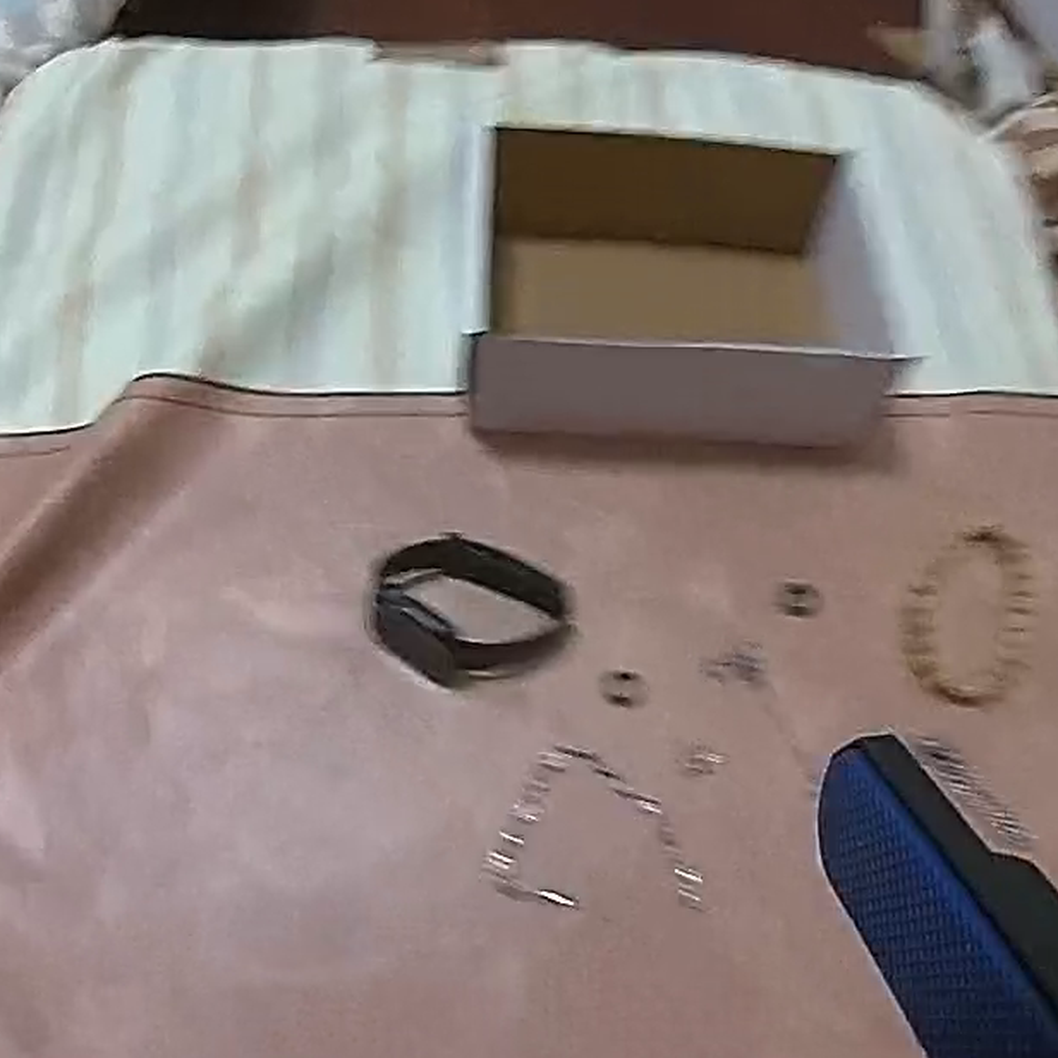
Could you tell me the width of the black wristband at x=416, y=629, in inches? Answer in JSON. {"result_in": 3.1}
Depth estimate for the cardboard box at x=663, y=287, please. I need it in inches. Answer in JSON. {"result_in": 19.5}
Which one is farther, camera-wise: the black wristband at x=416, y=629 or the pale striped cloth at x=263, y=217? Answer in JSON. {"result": "pale striped cloth"}
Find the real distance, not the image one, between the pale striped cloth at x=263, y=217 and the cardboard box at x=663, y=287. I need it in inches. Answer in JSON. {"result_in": 7.9}
